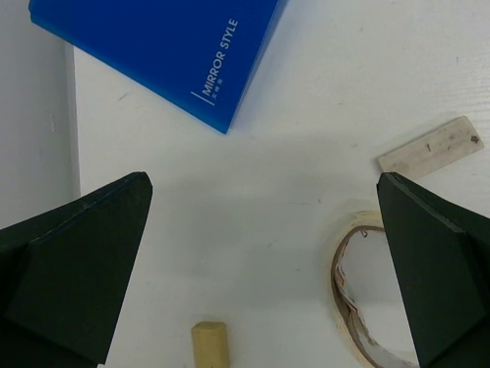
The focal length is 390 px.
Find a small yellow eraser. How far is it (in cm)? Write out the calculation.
Location: (211, 348)
Edges: (193, 347), (227, 344)
Apparent size = √((227 - 193)² + (347 - 344)²) = 34 px
Physical size ≈ 2.4 cm
Distance = focal length · physical size / apparent size = 390 · 2.4 / 34 = 27.5 cm
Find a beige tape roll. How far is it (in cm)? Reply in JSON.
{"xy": [368, 221], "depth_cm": 23.2}
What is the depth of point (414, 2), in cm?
22.4
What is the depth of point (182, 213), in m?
0.281
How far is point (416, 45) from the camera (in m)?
0.224
